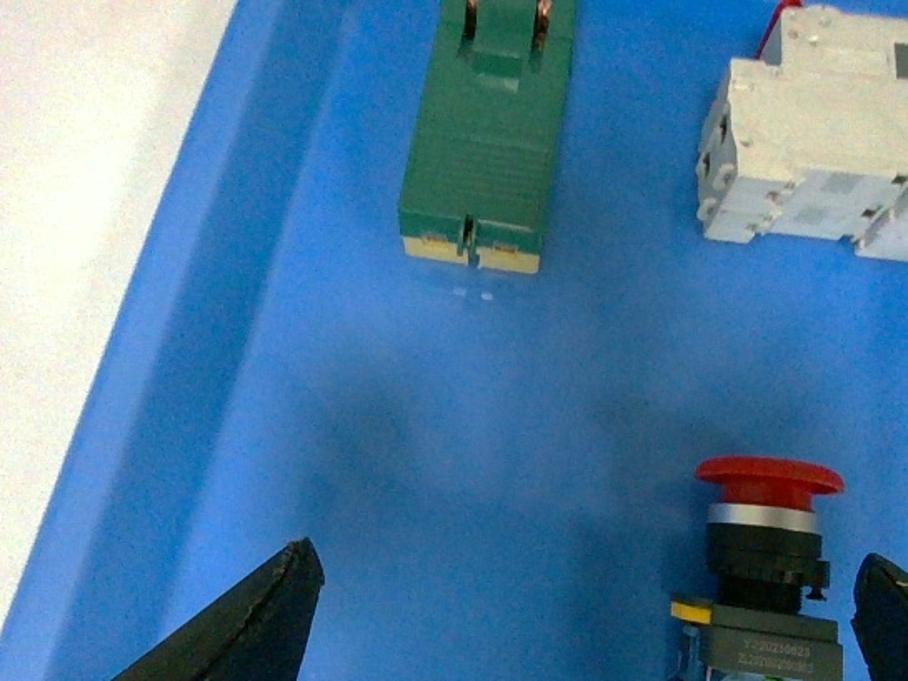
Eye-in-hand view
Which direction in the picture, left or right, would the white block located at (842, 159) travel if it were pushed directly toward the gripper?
Left.
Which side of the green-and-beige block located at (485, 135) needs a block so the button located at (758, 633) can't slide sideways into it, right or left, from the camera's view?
Right.
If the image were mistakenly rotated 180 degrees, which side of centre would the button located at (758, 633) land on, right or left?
Left.
